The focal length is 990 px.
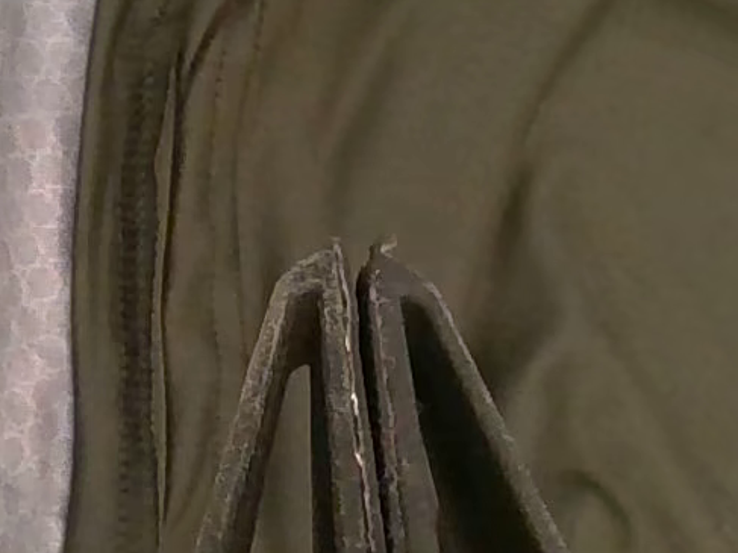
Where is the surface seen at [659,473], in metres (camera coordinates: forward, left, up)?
(0.256, -0.072, -0.050)

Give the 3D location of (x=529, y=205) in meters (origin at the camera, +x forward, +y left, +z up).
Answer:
(0.238, -0.037, 0.016)

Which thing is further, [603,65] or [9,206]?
[603,65]

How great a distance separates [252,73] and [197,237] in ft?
0.116

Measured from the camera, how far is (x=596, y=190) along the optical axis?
248 millimetres

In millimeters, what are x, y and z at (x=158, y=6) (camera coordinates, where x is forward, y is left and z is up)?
(202, 44, 55)

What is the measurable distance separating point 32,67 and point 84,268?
0.134 feet

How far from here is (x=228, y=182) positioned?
0.206 m

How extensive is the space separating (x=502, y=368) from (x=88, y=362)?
0.305 feet

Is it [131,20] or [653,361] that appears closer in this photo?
[131,20]

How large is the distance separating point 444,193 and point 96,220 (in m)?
0.078

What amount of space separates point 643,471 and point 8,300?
0.526 feet

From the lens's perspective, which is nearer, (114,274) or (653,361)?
(114,274)

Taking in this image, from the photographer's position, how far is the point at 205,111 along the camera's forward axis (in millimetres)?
201

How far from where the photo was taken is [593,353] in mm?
245

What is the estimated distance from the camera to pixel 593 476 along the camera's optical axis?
24.8cm

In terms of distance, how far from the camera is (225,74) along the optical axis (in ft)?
0.661

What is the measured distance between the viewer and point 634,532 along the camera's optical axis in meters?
0.255

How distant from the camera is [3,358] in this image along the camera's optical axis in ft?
0.593

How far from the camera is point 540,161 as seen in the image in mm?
239

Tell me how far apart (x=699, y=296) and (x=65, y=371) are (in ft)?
0.528
